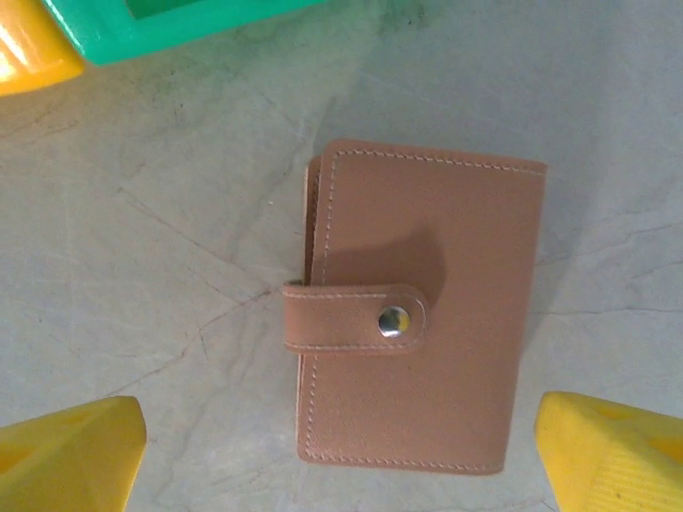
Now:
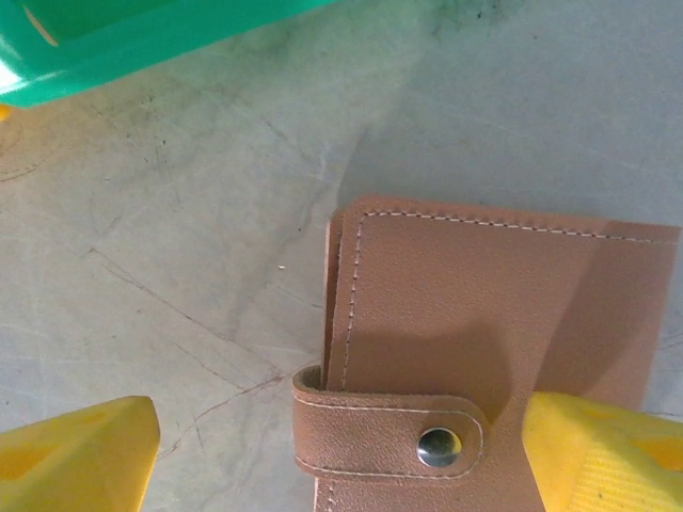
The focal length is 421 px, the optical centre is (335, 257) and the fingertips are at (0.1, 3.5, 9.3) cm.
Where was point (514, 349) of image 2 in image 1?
[445, 248]
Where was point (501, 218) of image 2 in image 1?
[431, 154]
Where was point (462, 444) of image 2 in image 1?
[410, 318]
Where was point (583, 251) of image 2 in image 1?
[487, 178]
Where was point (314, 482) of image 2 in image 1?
[301, 363]
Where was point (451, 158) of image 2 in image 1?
[396, 122]
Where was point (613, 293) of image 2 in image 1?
[507, 208]
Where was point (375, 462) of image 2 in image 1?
[347, 337]
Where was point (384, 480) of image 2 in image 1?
[354, 352]
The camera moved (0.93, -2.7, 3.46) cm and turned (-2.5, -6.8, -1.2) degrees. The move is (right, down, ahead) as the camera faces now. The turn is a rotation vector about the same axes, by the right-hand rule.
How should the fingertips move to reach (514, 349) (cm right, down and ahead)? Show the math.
Same point in image 1: (445, 248)
Lens distortion: small
With the camera's turn undone = (445, 248) rotated by (2.5, 6.8, 1.2) degrees = (501, 232)
Disparity in y = 232 − 349 = -117 px
Pixels from centre = 232 − 257 = -25 px
Depth = (focal length × move down − pixels from centre × move ahead) / disparity = (421 × (-2.7) − (-25) × 3.46) / (-117) = (-1136.7 − (-86.5)) / (-117) = -1050.2 / (-117) = 9.0 cm
Right of the camera = (x − centre x) × depth / focal length = (514 − 335) × 9.0 / 421 = 3.8 cm
Down from the camera = (y − centre y) × depth / focal length = (349 − 257) × 9.0 / 421 = 2.0 cm
Offset = (right, down, depth) − fingertips = (3.8, 2.0, 9.0) − (0.1, 3.5, 9.3) = (3.7, -1.5, -0.3) cm
Is that point where the fingertips would close? maybe
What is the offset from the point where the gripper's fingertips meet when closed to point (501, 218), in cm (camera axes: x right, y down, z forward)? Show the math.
Same point in image 1: (431, 154)
Lens distortion: small
With the camera's turn undone = (431, 154) rotated by (2.5, 6.8, 1.2) degrees = (489, 133)
Disparity in y = 133 − 218 = -85 px
Pixels from centre = 133 − 257 = -124 px
Depth = (focal length × move down − pixels from centre × move ahead) / disparity = (421 × (-2.7) − (-124) × 3.46) / (-85) = (-1136.7 − (-429.04)) / (-85) = -707.66 / (-85) = 8.3 cm
Right of the camera = (x − centre x) × depth / focal length = (501 − 335) × 8.3 / 421 = 3.3 cm
Down from the camera = (y − centre y) × depth / focal length = (218 − 257) × 8.3 / 421 = -0.8 cm
Offset = (right, down, depth) − fingertips = (3.3, -0.8, 8.3) − (0.1, 3.5, 9.3) = (3.2, -4.3, -1.0) cm
Is that point where the fingertips would close? no
